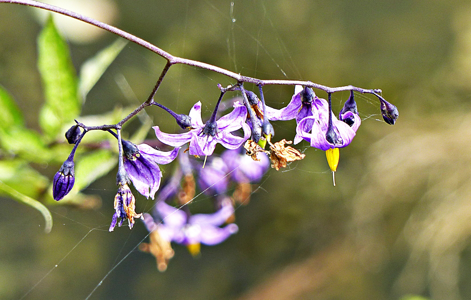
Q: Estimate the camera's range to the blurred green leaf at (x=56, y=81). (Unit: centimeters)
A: 8.1 cm.
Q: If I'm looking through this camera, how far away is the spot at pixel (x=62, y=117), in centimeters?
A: 8.2 cm.
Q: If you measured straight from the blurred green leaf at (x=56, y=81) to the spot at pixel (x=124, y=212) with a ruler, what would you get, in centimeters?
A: 3.9 cm.
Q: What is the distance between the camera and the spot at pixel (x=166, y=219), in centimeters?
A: 9.4 cm.
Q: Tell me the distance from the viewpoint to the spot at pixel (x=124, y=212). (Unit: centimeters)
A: 5.5 cm.
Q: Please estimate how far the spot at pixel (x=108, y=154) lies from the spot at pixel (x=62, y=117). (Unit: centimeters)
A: 1.1 cm.
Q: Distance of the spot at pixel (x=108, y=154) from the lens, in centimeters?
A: 8.3 cm.
